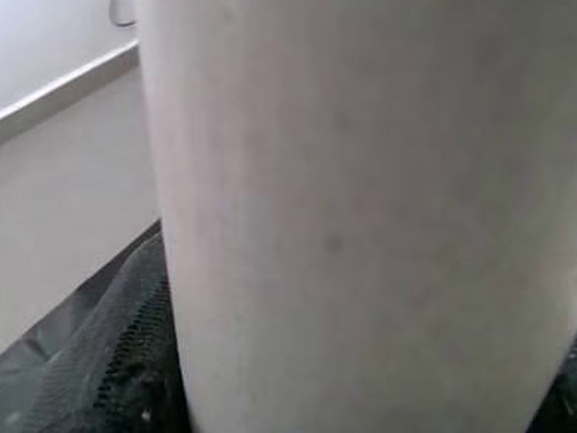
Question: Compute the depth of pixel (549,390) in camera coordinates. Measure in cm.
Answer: About 6.5 centimetres

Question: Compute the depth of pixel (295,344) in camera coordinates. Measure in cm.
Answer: About 5.3 centimetres

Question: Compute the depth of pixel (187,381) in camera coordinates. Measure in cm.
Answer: About 6.2 centimetres

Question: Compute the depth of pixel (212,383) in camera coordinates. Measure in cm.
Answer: About 5.7 centimetres

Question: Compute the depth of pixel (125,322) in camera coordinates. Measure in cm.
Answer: About 6.5 centimetres

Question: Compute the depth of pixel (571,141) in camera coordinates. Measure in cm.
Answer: About 4.7 centimetres

